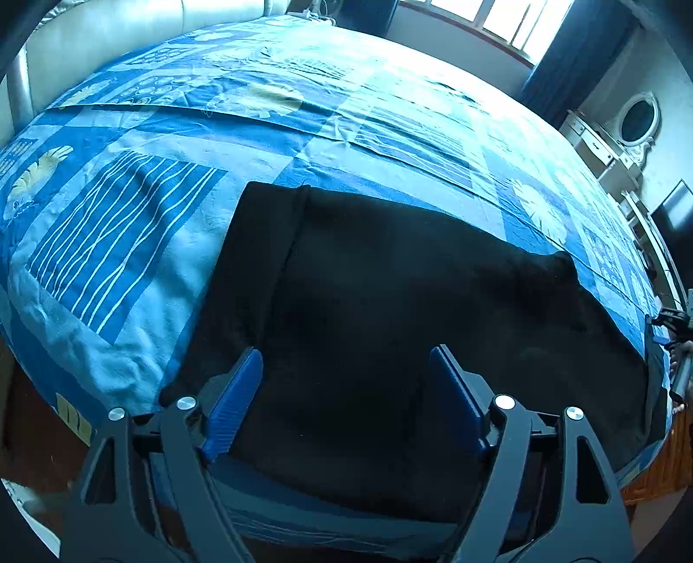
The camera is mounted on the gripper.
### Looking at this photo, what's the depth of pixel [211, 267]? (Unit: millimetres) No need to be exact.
The depth of pixel [211, 267] is 147 mm.

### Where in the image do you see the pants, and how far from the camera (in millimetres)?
[390, 312], 140 mm

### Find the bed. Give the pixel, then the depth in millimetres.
[130, 243], 141 mm

